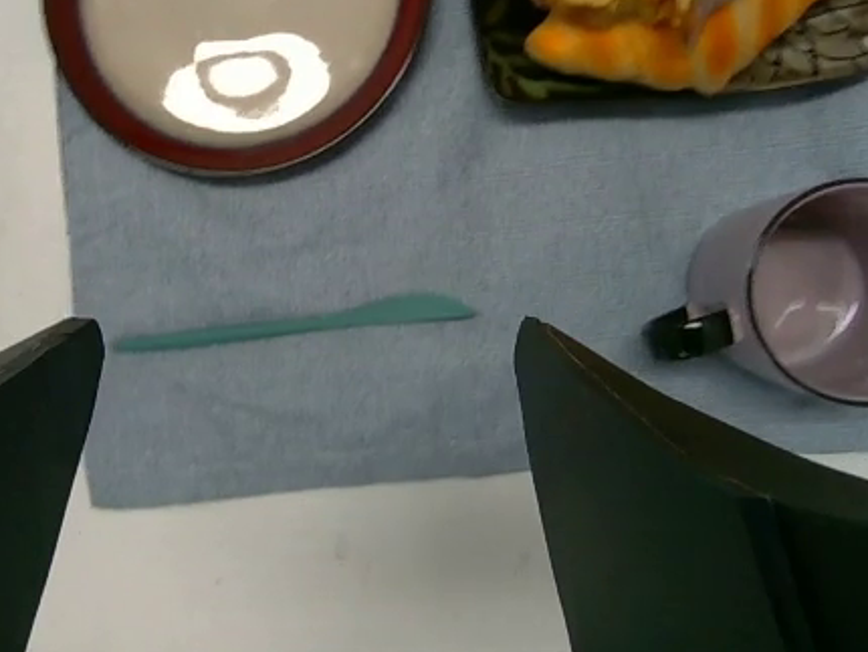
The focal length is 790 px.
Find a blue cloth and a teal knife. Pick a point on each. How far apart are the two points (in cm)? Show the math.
Blue cloth: at (501, 221), depth ≈ 39.8 cm
Teal knife: at (289, 328), depth ≈ 40.8 cm
Gap in the image plane ≈ 12.0 cm
Depth gap = 40.8 − 39.8 = 1.0 cm
Straight-line distance = √(gap in the image plane² + depth gap²) = √(12.0² + 1.0²) = 12.0 cm
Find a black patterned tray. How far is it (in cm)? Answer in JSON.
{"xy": [864, 39], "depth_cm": 36.5}
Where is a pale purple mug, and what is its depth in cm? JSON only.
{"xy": [862, 289], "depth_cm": 37.1}
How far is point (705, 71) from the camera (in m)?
0.344
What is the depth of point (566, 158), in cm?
39.5
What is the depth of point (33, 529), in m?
0.119
